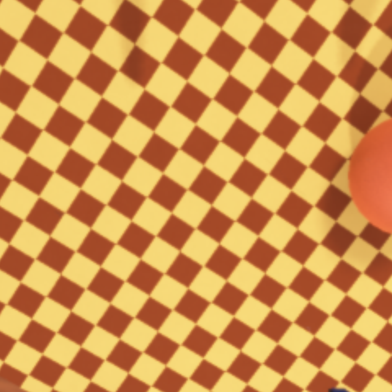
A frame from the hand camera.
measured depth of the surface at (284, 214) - 21.3 centimetres
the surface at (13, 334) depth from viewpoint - 22.4 centimetres
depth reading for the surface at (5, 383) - 23.1 centimetres
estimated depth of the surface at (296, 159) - 20.9 centimetres
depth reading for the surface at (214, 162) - 21.0 centimetres
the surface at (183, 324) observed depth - 22.2 centimetres
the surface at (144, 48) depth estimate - 20.3 centimetres
